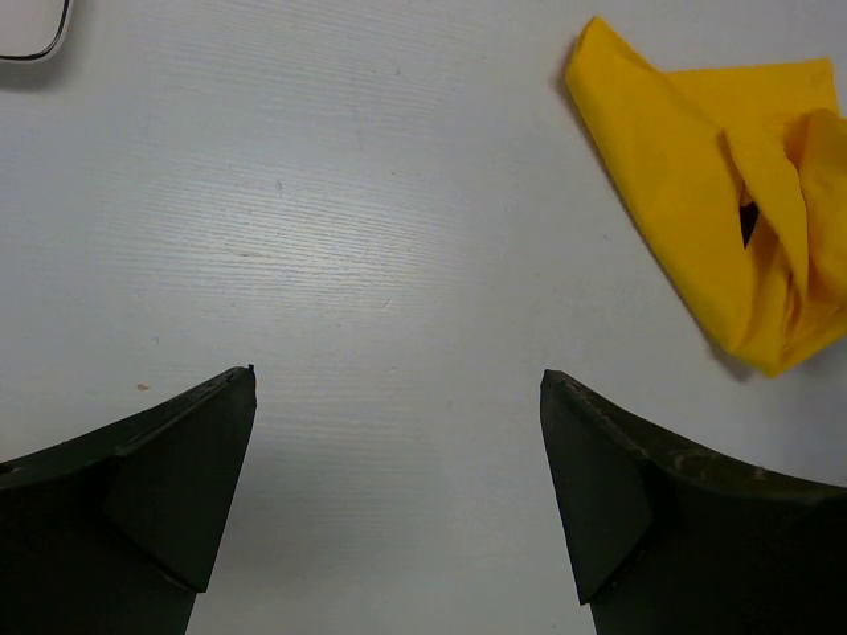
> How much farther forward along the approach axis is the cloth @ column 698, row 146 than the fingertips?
Roughly 32cm.
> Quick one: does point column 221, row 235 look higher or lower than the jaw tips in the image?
Higher.
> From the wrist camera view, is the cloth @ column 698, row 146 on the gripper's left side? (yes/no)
No.
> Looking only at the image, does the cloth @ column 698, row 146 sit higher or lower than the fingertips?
Higher.
